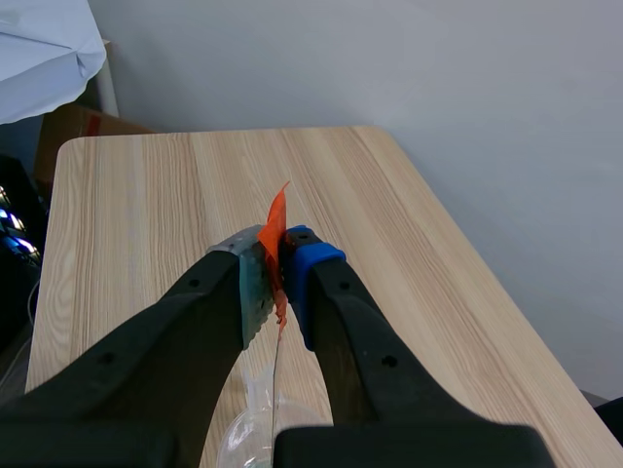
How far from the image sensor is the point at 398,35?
67.3cm

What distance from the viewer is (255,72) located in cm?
78.9

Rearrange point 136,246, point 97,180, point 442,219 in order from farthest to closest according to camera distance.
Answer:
point 442,219 → point 97,180 → point 136,246

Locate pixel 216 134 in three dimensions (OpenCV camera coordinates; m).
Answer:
(-0.181, -0.175, 0.683)

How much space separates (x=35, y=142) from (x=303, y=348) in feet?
3.079

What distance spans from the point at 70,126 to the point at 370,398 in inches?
42.20

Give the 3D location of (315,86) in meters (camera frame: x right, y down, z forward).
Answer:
(-0.003, -0.296, 0.775)

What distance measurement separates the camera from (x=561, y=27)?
60.2 centimetres

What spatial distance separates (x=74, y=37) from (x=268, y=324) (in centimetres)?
64.1

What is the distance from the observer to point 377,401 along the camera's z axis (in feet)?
0.188

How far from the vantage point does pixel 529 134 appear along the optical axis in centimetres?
71.8

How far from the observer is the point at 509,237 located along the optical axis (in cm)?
88.4

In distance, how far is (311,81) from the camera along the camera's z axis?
771 mm

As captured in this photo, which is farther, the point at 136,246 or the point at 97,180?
the point at 97,180

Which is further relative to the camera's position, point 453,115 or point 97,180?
point 453,115

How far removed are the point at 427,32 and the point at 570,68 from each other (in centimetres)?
24.7

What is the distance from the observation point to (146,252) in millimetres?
494

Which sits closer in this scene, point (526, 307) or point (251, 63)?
point (251, 63)

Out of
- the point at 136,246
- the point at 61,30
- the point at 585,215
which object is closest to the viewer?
the point at 136,246

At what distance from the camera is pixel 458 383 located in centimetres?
45.0

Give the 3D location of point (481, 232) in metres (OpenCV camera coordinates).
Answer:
(0.388, 0.002, 0.898)

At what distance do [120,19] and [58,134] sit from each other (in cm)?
31.5

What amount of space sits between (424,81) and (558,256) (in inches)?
20.59
